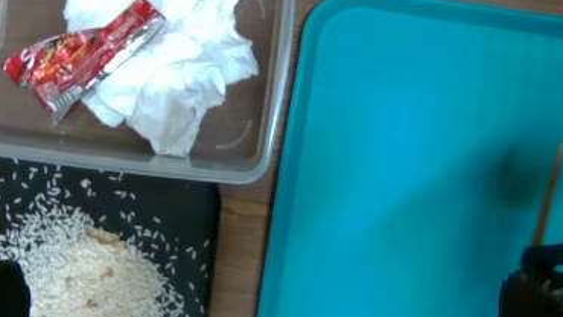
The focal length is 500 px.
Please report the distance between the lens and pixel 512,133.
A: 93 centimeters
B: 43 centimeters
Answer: B
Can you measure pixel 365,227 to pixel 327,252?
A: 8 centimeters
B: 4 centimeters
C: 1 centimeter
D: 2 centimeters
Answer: B
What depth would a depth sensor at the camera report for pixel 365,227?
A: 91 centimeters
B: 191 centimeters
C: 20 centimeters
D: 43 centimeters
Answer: D
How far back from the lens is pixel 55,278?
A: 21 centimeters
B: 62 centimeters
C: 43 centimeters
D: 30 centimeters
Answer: C
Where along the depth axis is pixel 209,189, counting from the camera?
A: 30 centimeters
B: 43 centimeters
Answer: B
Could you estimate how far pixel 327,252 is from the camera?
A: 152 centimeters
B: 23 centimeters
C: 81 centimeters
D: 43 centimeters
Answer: D
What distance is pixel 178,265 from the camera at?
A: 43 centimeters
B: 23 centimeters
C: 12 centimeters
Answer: A
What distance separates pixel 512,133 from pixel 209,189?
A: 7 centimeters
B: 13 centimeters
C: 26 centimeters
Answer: C
